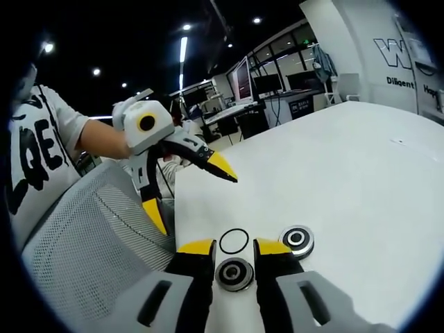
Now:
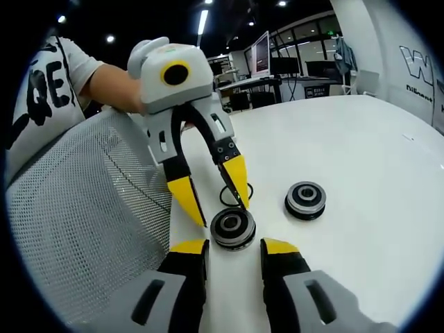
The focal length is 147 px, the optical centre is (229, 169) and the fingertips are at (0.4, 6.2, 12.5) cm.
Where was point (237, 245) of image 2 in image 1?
[238, 289]
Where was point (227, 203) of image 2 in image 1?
[226, 251]
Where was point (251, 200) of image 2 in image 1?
[247, 247]
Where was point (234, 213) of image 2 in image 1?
[234, 263]
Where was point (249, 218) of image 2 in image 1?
[247, 266]
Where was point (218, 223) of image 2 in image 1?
[221, 272]
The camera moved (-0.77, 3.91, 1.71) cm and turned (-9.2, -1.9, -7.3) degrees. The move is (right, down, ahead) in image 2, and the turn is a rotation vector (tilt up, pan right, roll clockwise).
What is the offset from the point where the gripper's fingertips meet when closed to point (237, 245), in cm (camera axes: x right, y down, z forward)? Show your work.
Same point in image 1: (238, 289)
Lens distortion: too large to triangulate
Estimated depth ≈ 11.7 cm
Right of the camera ≈ 0.7 cm
Down from the camera ≈ 6.6 cm
From the fingertips = (right, down, depth) - fingertips = (0.7, 6.6, 11.7) - (0.4, 6.2, 12.5) = (0.3, 0.4, -0.8) cm
Between the fingers? yes
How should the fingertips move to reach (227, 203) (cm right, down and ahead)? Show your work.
Same point in image 1: (226, 251)
Lens distortion: too large to triangulate
Estimated depth ≈ 17.8 cm
Right of the camera = (x - centre x) * depth / focal length = (227 - 229) * 17.8 / 147 = -0.2 cm
Down from the camera = (y - centre y) * depth / focal length = (203 - 169) * 17.8 / 147 = 4.1 cm
From the fingertips = (right, down, depth) - fingertips = (-0.2, 4.1, 17.8) - (0.4, 6.2, 12.5) = (-0.6, -2.1, 5.3) cm
Between the fingers? no
